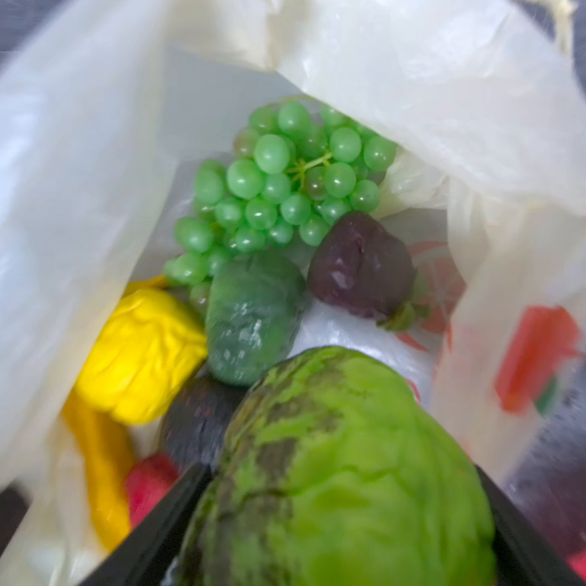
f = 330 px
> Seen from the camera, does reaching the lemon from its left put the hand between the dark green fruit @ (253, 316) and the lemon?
no
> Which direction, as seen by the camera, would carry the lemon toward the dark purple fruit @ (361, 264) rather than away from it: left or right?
right
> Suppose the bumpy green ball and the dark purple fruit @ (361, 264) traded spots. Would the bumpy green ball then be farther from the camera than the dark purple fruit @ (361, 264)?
yes
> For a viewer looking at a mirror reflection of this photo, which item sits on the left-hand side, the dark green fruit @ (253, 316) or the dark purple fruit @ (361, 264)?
the dark purple fruit
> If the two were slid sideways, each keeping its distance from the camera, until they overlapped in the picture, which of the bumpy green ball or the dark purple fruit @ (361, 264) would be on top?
the bumpy green ball
